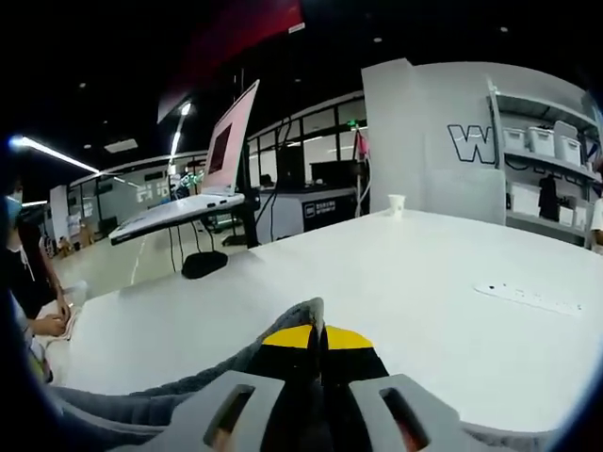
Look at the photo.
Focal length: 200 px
Of point <322, 135> and point <431, 314>, the one sitting further away is point <322, 135>.
The camera sees point <202, 282> at a depth of 1 ft.
Of point <372, 98> and point <434, 128>, the camera is farther from point <372, 98>.
Comparing point <446, 366> and point <403, 183>, the more distant object is point <403, 183>.
